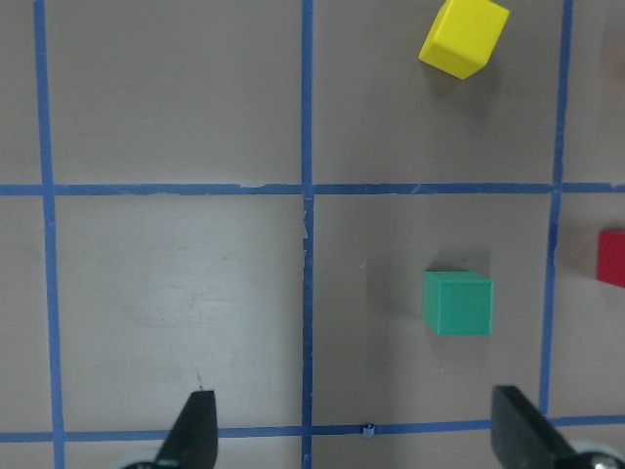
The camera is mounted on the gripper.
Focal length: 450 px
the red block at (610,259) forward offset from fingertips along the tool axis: 27.1 centimeters
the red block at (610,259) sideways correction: right: 27.0 centimeters
